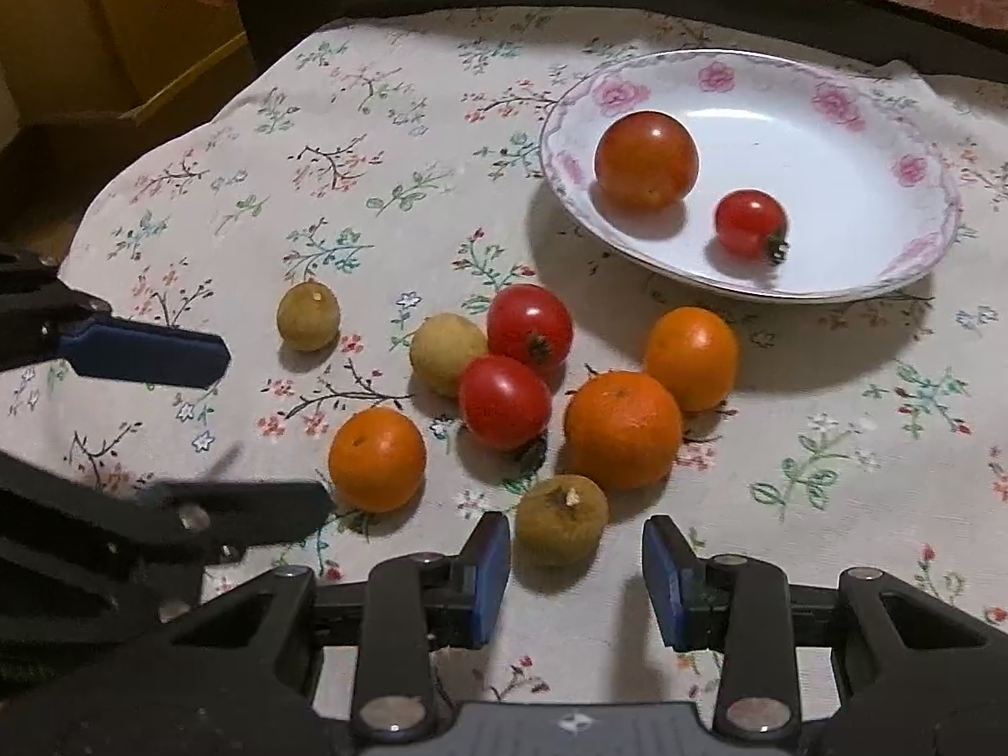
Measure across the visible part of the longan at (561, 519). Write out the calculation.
True size ≈ 2.7 cm
Endpoints: (560, 475), (564, 568)
Size in pixels = √((564 − 560)² + (568 − 475)²) = 93 px
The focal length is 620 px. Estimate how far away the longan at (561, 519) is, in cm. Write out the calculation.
Distance from the camera = focal length × true size / size in pixels = 620 × 2.7 / 93 = 18.0 cm
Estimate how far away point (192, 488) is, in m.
0.11
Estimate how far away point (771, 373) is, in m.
0.22
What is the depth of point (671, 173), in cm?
23.3
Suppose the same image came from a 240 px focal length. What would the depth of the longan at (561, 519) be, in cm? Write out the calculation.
Distance from the camera = focal length × true size / size in pixels = 240 × 2.7 / 93 = 7.0 cm
